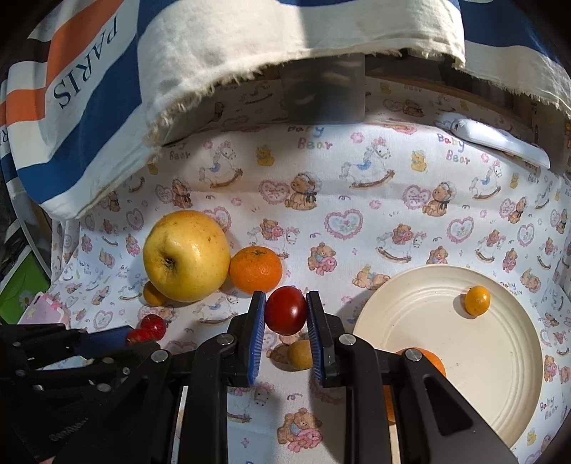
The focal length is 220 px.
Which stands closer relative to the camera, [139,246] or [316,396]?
[316,396]

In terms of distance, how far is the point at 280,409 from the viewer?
11.9 cm

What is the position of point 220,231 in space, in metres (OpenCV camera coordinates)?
(-0.061, -0.009, 0.199)

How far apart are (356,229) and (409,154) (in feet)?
0.28

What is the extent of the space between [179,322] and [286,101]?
234 millimetres

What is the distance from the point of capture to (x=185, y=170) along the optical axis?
196mm

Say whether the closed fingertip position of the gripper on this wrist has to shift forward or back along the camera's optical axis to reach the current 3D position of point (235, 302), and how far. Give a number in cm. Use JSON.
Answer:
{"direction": "forward", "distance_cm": 7.6}

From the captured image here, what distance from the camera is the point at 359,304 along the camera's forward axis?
7.43 inches

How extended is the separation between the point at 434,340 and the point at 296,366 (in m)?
0.12

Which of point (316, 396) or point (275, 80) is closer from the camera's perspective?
point (316, 396)

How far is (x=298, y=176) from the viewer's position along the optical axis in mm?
181

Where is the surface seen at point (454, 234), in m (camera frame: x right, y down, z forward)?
(0.179, -0.007, 0.182)

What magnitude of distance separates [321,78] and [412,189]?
4.89 inches

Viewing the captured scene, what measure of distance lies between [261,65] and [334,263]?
7.47 inches

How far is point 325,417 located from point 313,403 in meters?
0.01

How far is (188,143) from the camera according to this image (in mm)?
185

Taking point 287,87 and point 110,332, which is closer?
point 110,332

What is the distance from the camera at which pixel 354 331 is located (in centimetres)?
13.6

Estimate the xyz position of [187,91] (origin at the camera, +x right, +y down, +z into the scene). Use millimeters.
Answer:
(-36, -54, 60)

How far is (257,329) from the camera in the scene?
0.09 meters

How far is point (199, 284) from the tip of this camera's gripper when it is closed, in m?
0.08

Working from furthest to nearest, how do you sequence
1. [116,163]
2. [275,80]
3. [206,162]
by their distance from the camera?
1. [275,80]
2. [206,162]
3. [116,163]

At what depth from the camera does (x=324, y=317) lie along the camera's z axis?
3.73 inches

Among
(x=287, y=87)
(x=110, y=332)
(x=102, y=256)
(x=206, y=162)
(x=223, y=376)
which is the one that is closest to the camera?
(x=223, y=376)

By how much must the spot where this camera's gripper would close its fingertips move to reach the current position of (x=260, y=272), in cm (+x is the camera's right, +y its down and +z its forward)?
(-2.4, -0.8, 6.4)

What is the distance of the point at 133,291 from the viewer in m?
0.22

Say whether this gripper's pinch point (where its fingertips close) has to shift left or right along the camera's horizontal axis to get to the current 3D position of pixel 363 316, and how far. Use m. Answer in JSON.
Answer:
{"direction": "right", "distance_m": 0.056}
